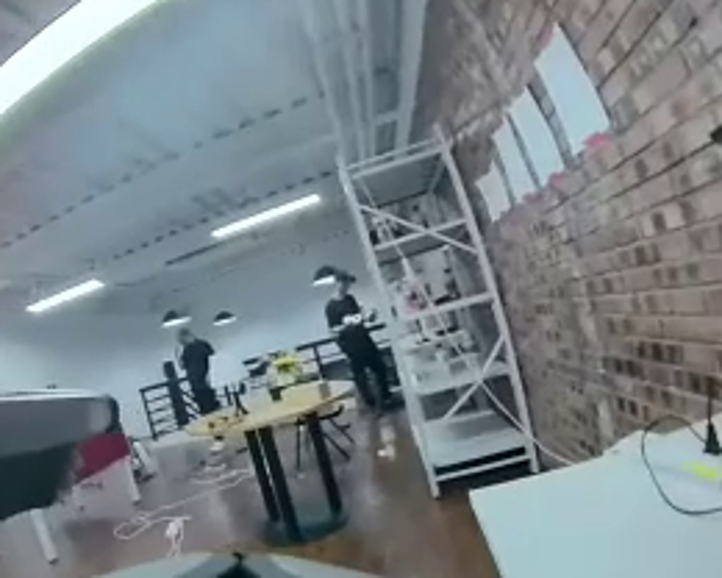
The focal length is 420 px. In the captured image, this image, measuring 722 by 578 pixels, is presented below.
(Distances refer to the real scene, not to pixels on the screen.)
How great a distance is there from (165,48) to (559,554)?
248.4 cm

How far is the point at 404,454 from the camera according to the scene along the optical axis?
9.716ft

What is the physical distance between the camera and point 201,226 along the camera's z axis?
425.3cm

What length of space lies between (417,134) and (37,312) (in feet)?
15.188

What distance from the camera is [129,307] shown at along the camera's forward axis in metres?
4.412

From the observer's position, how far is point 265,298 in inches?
178.40

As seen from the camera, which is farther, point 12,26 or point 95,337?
point 95,337

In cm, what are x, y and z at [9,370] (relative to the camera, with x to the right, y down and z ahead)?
(-425.2, 93.2, 387.3)

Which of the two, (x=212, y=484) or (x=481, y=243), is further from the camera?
(x=212, y=484)

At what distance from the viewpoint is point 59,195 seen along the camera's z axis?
10.465ft

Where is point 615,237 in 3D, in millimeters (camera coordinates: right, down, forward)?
(683, -145, 1108)

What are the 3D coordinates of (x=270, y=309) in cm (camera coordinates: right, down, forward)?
(-98.4, 22.3, 454.2)

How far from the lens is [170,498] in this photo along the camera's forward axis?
2.919 meters

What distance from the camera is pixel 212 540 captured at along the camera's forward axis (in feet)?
6.907

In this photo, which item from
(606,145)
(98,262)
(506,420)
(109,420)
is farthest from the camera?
(98,262)

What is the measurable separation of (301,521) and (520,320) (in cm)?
161.6

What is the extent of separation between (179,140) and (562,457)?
3.497 meters

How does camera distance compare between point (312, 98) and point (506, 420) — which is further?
point (312, 98)

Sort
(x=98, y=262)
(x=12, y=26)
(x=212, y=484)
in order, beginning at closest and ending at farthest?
(x=12, y=26) → (x=212, y=484) → (x=98, y=262)

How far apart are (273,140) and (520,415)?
284.2 centimetres

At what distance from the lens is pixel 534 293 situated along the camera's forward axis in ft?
5.941

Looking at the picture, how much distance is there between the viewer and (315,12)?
1.932m

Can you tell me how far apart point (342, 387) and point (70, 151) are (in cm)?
272.0
